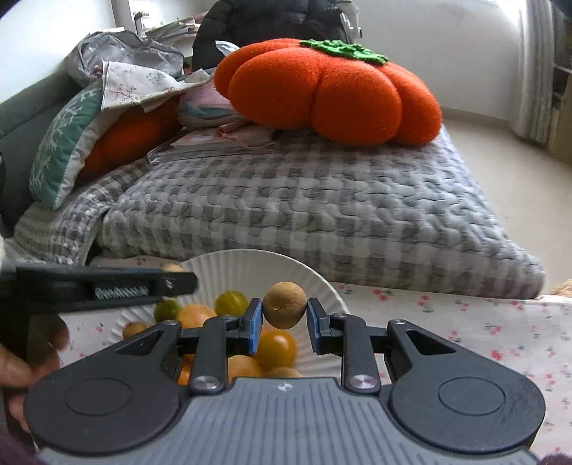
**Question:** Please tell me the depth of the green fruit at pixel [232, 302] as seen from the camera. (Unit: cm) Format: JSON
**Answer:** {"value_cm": 20.7}

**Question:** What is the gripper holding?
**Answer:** A small round brown fruit

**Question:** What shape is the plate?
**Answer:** Round

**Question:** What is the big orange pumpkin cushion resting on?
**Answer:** The pumpkin cushion is on the grey patterned sofa.

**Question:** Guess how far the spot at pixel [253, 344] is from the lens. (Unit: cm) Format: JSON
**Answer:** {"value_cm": 9.2}

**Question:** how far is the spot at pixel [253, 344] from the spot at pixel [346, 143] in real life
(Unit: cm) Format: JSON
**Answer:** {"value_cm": 28.9}

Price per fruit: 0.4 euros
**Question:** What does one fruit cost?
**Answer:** 0.4 euros

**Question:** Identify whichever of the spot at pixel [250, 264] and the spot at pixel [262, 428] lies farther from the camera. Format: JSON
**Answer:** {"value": "spot at pixel [250, 264]"}

